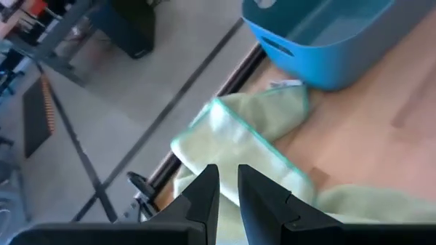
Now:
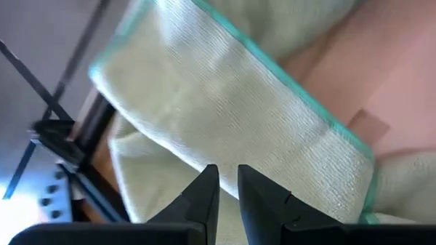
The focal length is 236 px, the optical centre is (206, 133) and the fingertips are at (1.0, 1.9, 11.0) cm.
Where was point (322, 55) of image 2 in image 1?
[292, 140]
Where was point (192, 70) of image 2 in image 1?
[225, 143]
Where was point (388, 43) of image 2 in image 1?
[324, 134]
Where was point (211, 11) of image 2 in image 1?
[236, 117]
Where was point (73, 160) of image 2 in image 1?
[147, 194]
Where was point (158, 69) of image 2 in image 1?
[207, 142]
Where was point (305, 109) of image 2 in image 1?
[279, 161]
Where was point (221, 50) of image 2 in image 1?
[240, 134]
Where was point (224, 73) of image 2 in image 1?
[241, 144]
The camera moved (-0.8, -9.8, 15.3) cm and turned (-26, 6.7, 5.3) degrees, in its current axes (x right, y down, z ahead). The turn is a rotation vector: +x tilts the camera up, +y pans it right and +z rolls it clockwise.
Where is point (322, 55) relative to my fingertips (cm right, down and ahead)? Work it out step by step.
In image 1: (292, 140)
Lens distortion: small
With the camera's turn undone = (292, 140) rotated by (26, -6.7, -5.3) degrees = (264, 21)
Parallax in x = 264 - 322 = -58 px
Pixels from centre = 264 - 206 = 58 px
Depth = (focal length · move right - pixels from centre · move ahead) / parallax = (236 · (-0.8) - 58 · 15.3) / (-58) = (-188.8 - 887.4) / (-58) = -1076.2 / (-58) = 18.6 cm
Right of the camera = (x - centre x) · depth / focal length = (322 - 206) · 18.6 / 236 = 9.1 cm
Down from the camera = (y - centre y) · depth / focal length = (55 - 133) · 18.6 / 236 = -6.1 cm
Offset = (right, down, depth) - fingertips = (9.1, -6.1, 18.6) - (1.0, 1.9, 11.0) = (8.1, -8.0, 7.6) cm
If I closed now, would that point be between the fingertips? no
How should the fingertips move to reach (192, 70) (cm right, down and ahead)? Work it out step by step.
In image 1: (225, 143)
Lens distortion: small
With the camera's turn undone = (225, 143) rotated by (26, -6.7, -5.3) degrees = (193, 30)
Parallax in y = 30 - 70 = -40 px
Pixels from centre = 30 - 133 = -103 px
Depth = (focal length · move down - pixels from centre · move ahead) / parallax = (236 · (-9.8) - (-103) · 15.3) / (-40) = (-2312.8 - (-1575.9)) / (-40) = -736.9 / (-40) = 18.4 cm
Right of the camera = (x - centre x) · depth / focal length = (192 - 206) · 18.4 / 236 = -1.1 cm
Down from the camera = (y - centre y) · depth / focal length = (70 - 133) · 18.4 / 236 = -4.9 cm
Offset = (right, down, depth) - fingertips = (-1.1, -4.9, 18.4) - (1.0, 1.9, 11.0) = (-2.1, -6.8, 7.4) cm
If I closed now, would that point be between the fingertips? no
